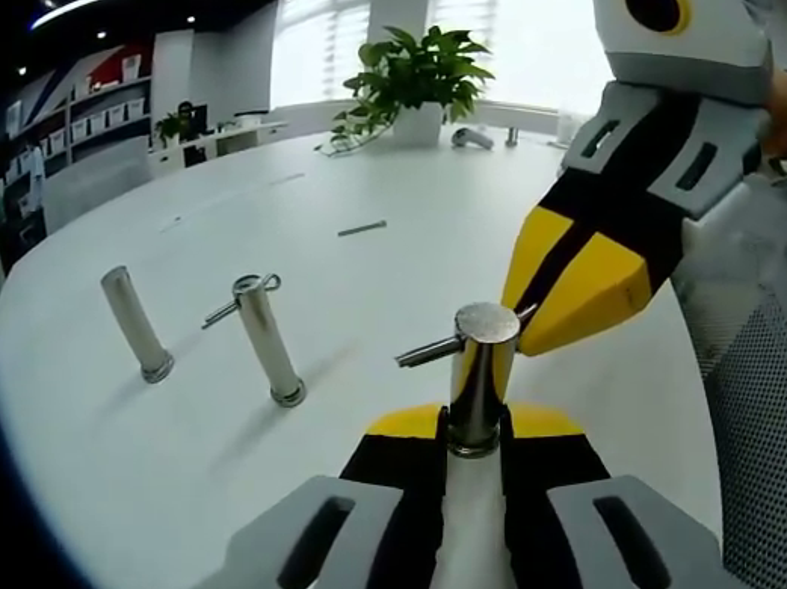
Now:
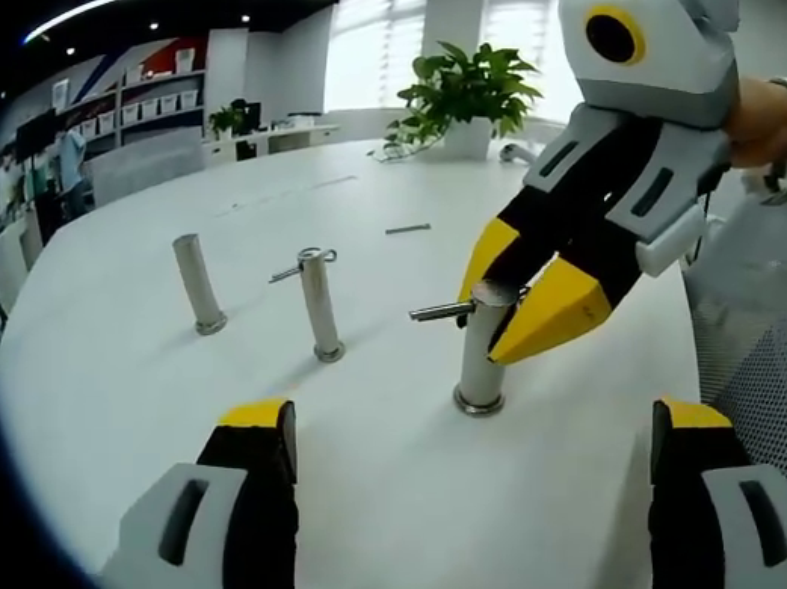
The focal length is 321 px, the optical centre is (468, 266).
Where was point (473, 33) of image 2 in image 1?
[420, 19]
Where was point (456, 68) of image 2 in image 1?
[404, 53]
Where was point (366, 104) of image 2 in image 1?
[312, 98]
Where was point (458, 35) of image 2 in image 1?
[405, 21]
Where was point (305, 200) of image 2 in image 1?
[251, 205]
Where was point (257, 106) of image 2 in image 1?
[203, 109]
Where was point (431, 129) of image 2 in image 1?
[379, 117]
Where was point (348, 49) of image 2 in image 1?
[293, 43]
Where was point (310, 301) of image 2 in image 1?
[256, 338]
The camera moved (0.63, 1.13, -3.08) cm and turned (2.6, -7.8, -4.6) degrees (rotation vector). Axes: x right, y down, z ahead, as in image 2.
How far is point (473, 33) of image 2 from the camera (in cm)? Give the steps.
Same point in image 1: (420, 19)
Lens distortion: too large to triangulate
Estimated depth: about 229.2 cm
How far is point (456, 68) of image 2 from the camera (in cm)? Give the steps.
Same point in image 1: (404, 53)
Lens distortion: too large to triangulate
Estimated depth: about 80.6 cm
